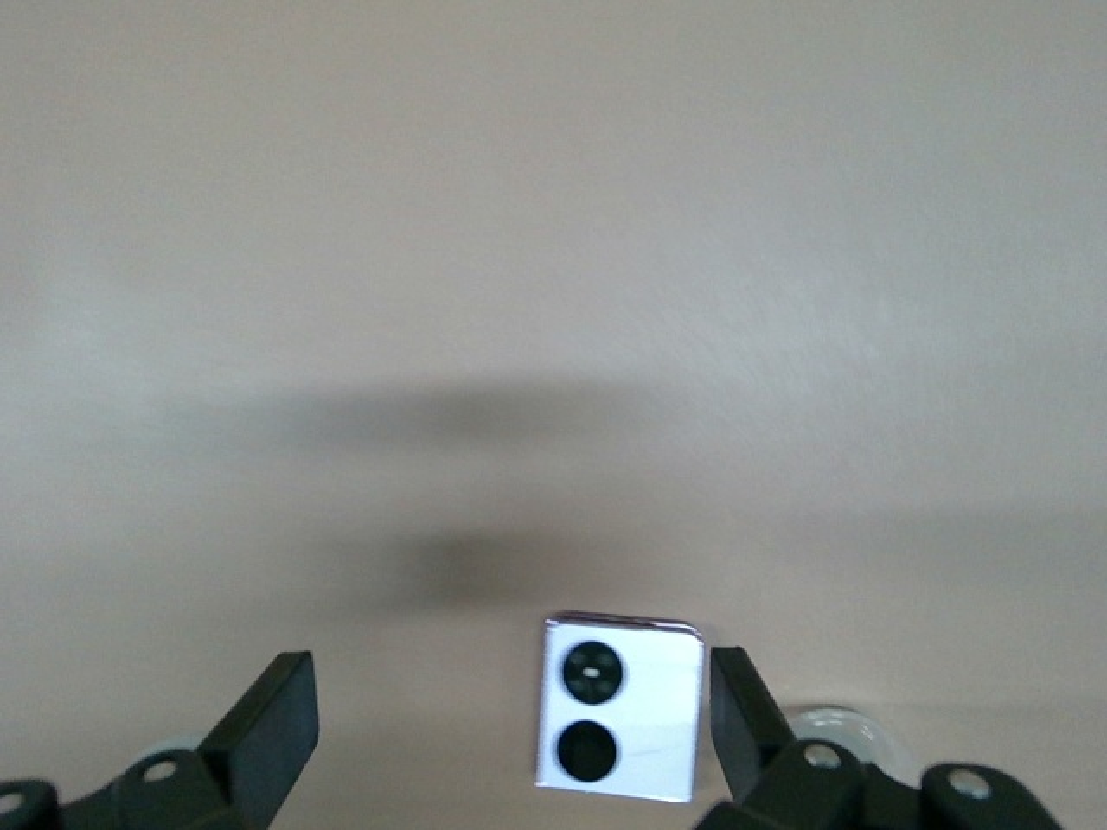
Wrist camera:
Query: Before the grasp: does the phone at pixel (620, 728) fit within a 45 mm grip aperture? Answer yes or no.
Result: no
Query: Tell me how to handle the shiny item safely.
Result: Grip it gently by its side edges and avoid pressing on or scratching the glossy face and the dark circles.
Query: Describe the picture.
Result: A black two-fingered gripper is open over a smooth beige surface, with a shiny, pale phone-like object lying next to its right finger.
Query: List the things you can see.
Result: A phone-like object with two dark round lenses, two black gripper fingers, a clear rounded object partly hidden behind the right finger, and a plain beige surface.
